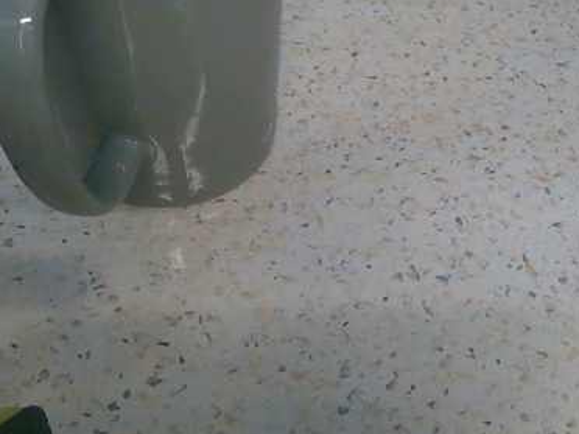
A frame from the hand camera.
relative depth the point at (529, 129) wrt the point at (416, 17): -4 cm.
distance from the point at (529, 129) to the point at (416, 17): 8 cm.
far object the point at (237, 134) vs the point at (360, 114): The point at (360, 114).
